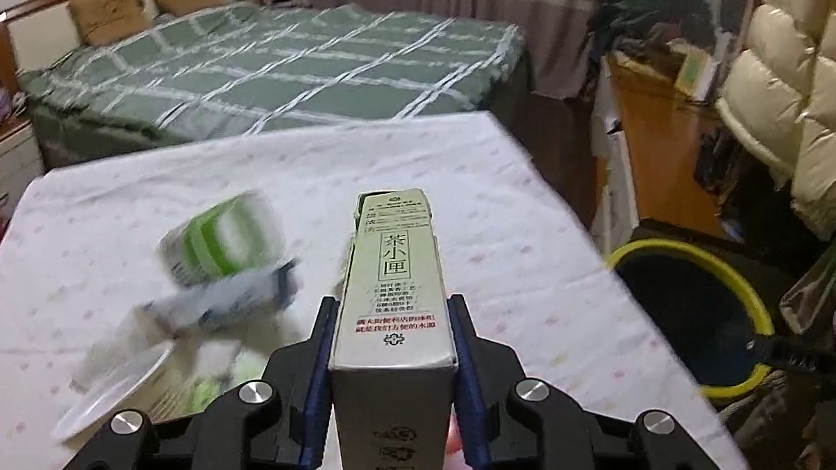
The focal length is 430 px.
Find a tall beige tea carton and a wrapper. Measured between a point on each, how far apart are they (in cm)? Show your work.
Tall beige tea carton: at (394, 279), depth ≈ 12.9 cm
Wrapper: at (224, 307), depth ≈ 22.2 cm
Offset across the image ≈ 9.8 cm
Depth offset = 22.2 - 12.9 = 9.3 cm
Total distance = √(offset across the image² + depth offset²) = √(9.8² + 9.3²) = 13.5 cm
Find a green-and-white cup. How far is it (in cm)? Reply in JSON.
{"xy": [224, 241], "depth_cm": 24.3}
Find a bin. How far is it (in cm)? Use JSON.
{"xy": [658, 246], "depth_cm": 44.8}
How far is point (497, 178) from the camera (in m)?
0.463
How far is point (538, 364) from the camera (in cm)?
26.9
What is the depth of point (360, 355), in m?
0.100
